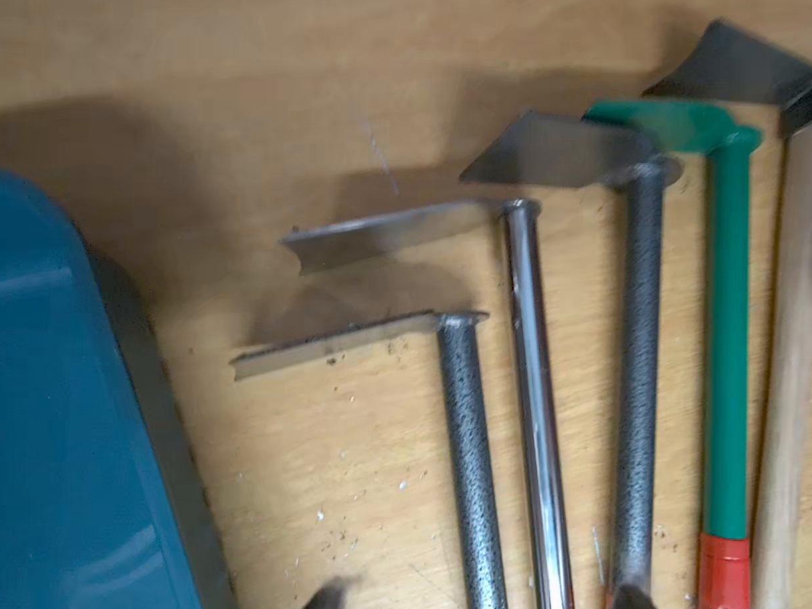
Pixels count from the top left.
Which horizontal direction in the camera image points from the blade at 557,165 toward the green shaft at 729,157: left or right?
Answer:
right
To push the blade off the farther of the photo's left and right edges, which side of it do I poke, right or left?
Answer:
right
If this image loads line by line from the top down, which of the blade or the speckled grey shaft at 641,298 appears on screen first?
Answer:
the blade
